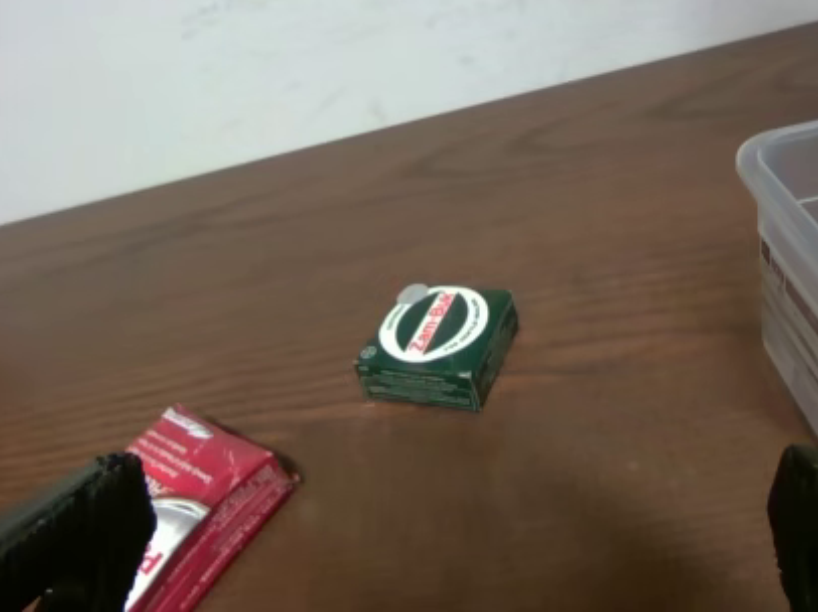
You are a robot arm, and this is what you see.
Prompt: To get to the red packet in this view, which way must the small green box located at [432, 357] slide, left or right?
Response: left

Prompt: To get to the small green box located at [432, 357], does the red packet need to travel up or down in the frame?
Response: up

